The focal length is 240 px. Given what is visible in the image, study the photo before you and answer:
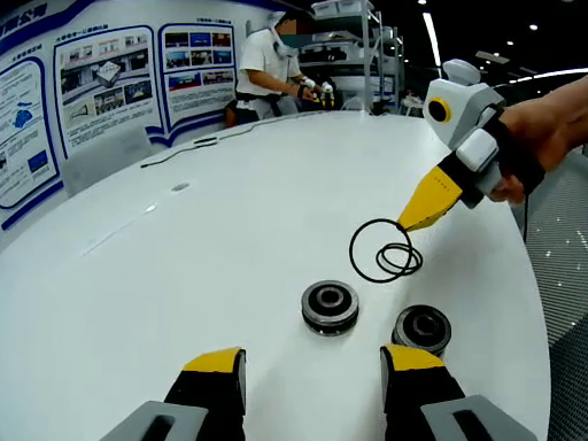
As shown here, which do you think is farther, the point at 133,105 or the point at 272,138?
the point at 133,105

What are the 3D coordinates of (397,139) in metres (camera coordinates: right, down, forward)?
(0.341, -0.276, 0.727)

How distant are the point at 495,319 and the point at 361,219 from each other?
19.6 cm

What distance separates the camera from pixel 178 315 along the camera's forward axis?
0.606ft

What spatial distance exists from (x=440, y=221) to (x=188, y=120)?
2502mm

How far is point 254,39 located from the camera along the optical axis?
125.8cm

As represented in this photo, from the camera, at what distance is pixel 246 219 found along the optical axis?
321 millimetres

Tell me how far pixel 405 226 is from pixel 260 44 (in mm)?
1633

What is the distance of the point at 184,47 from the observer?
69.56 inches

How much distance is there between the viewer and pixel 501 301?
0.153 metres

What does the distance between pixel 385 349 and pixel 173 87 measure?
8.338 feet

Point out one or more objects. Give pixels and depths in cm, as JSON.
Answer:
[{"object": "counter", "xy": [168, 254], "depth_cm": 26.7}]

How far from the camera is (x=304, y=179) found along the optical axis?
16.93 inches

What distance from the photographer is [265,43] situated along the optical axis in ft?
4.201

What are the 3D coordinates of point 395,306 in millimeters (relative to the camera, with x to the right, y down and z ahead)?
(82, 69, 176)

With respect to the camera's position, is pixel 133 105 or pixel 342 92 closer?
pixel 133 105

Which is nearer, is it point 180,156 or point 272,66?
point 180,156

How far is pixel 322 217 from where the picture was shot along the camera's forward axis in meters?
0.307
